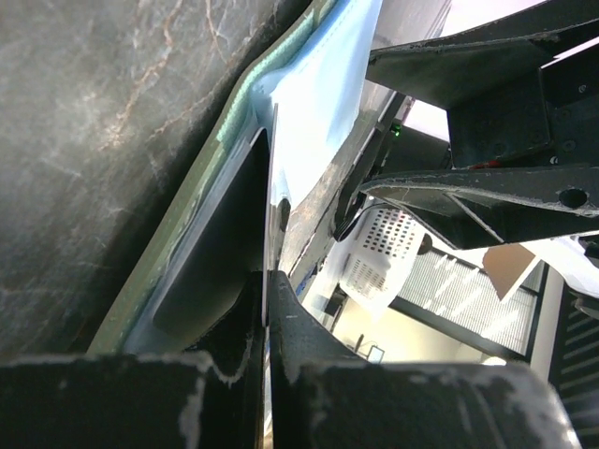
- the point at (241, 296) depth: 0.110 m
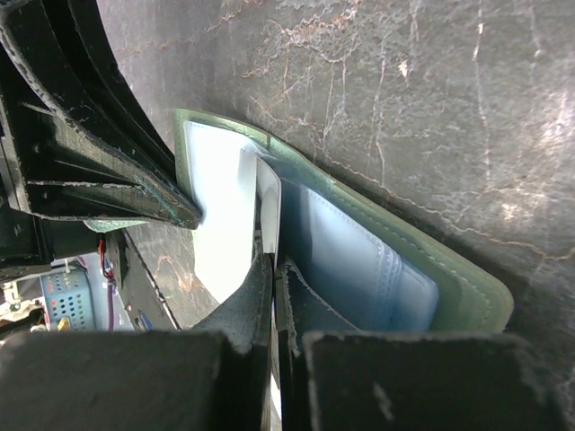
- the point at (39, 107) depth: 0.148 m
